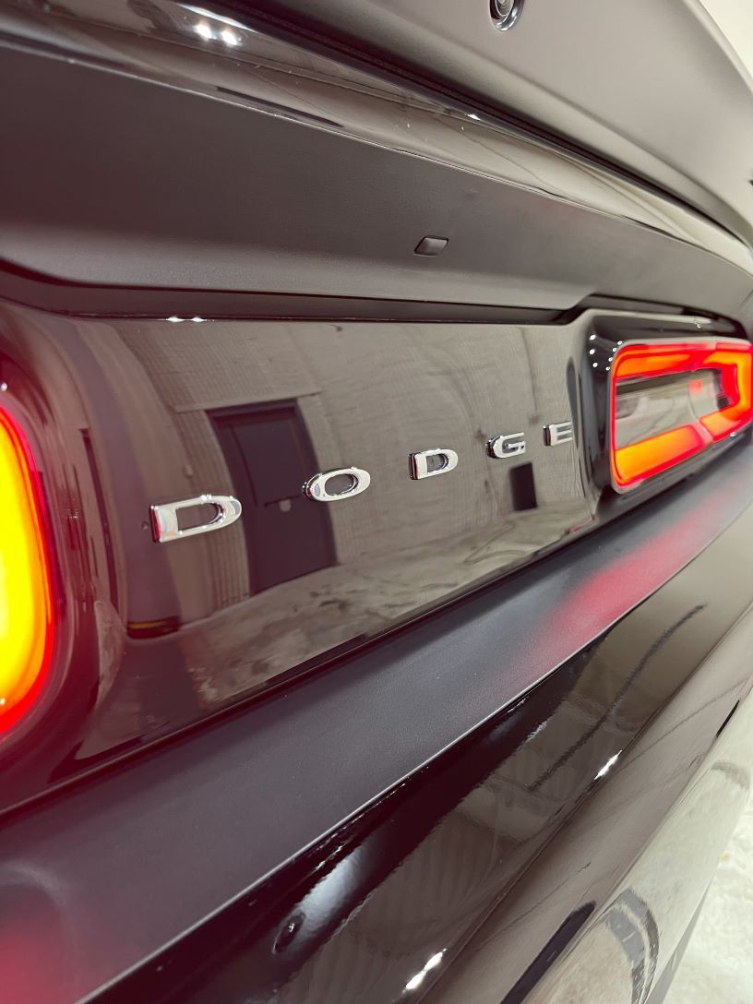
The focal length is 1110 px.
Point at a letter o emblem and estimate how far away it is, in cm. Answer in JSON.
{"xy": [338, 484], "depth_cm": 75.8}
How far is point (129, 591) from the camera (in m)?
0.661
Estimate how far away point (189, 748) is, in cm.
71.5
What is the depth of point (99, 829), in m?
0.657
